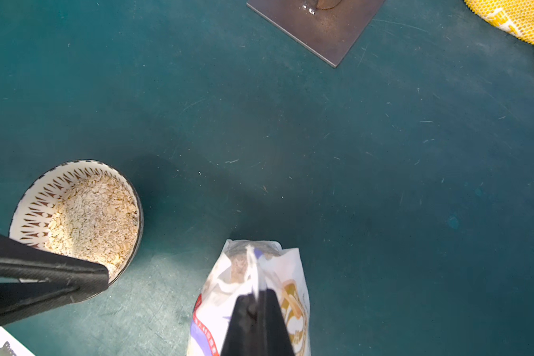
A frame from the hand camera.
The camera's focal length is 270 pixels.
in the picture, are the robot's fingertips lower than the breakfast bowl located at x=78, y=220 Yes.
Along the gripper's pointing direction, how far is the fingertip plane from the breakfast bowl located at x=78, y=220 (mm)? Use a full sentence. Looking down the gripper's axis, the fingertips are behind the breakfast bowl located at x=78, y=220 by 137 millimeters.
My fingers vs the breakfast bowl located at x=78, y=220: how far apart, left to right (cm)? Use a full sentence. The side-to-side move that centers the gripper on the breakfast bowl located at x=78, y=220 is 15.7 centimeters left.
